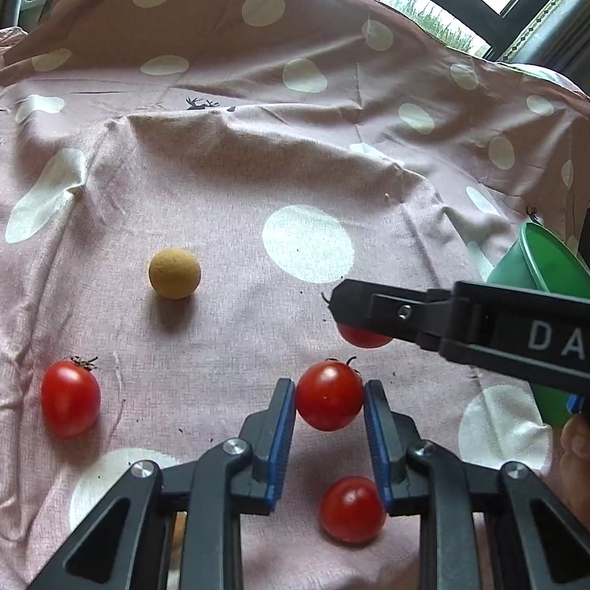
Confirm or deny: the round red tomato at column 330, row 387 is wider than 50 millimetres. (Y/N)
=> N
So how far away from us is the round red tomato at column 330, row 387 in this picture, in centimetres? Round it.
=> Around 11 centimetres
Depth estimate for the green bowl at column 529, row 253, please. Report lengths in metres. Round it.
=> Around 0.19 metres
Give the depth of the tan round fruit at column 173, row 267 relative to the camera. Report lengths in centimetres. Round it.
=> Around 13 centimetres
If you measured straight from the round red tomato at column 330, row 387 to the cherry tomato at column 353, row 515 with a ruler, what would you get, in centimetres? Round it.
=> Around 5 centimetres
